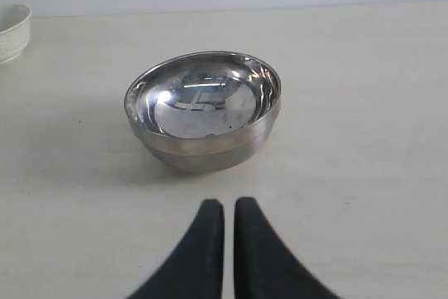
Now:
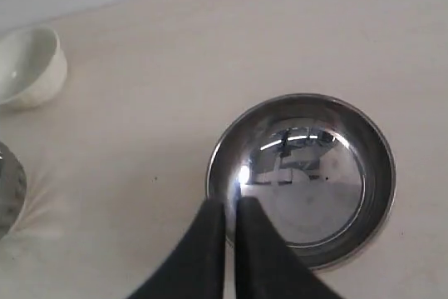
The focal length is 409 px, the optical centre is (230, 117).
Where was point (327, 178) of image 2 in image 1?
[230, 108]
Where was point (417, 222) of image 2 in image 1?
[293, 158]
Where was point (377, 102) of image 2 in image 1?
[282, 90]
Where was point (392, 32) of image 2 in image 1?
[304, 56]
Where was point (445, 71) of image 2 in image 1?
[337, 79]
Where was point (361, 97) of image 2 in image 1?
hidden
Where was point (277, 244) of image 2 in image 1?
on the gripper
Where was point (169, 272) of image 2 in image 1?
on the gripper
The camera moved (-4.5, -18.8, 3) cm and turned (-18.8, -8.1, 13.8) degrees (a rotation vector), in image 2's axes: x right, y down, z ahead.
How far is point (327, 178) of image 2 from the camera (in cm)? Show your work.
Match in image 1: (230, 108)
Lens distortion: small
With the camera's turn undone = (230, 108) rotated by (18.8, 8.1, -13.8) degrees = (271, -39)
Parallax in y = -39 - 178 = -217 px
Pixels from centre = -39 - 117 = -156 px
Depth = (focal length * move down - pixels from centre * move ahead) / parallax = (409 * (-18.8) - (-156) * 3) / (-217) = (-7689.2 - (-468)) / (-217) = -7221.2 / (-217) = 33.3 cm
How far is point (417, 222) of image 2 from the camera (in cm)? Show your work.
Match in image 1: (293, 158)
Lens distortion: small
With the camera's turn undone = (293, 158) rotated by (18.8, 8.1, -13.8) degrees = (348, -3)
Parallax in y = -3 - 222 = -225 px
Pixels from centre = -3 - 117 = -120 px
Depth = (focal length * move down - pixels from centre * move ahead) / parallax = (409 * (-18.8) - (-120) * 3) / (-225) = (-7689.2 - (-360)) / (-225) = -7329.2 / (-225) = 32.6 cm
